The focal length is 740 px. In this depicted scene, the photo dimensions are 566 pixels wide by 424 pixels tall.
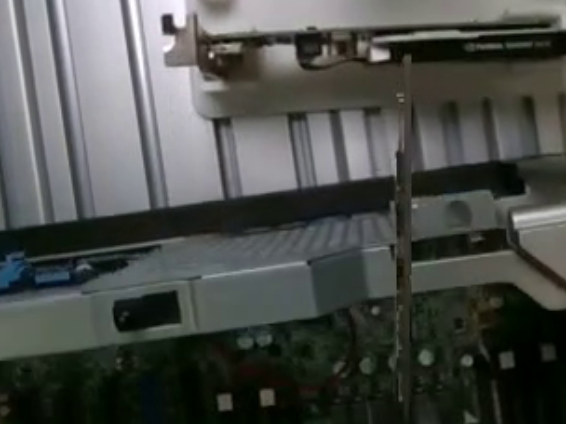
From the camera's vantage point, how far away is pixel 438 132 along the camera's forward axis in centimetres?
37.8

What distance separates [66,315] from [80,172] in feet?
0.60

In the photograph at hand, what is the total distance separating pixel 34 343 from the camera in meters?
0.23

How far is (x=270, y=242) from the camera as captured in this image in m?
0.29

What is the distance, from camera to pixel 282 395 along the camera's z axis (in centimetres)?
37.6

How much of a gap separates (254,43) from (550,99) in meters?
0.17

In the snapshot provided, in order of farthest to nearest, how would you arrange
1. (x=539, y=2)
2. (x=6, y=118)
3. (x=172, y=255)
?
(x=6, y=118)
(x=539, y=2)
(x=172, y=255)

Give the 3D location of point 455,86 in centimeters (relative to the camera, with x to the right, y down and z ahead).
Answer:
(8.9, -6.5, 37.0)

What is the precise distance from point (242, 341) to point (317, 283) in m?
0.16

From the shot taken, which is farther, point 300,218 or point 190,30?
point 300,218

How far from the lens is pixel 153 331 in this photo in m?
0.23

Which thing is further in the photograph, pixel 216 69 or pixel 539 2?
pixel 539 2

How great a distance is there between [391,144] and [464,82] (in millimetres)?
49

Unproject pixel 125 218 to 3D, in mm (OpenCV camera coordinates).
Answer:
(-79, 3, 384)

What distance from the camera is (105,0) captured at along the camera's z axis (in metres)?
0.39

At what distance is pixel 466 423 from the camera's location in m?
0.37

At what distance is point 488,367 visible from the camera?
363 millimetres

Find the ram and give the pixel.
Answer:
(403,237)
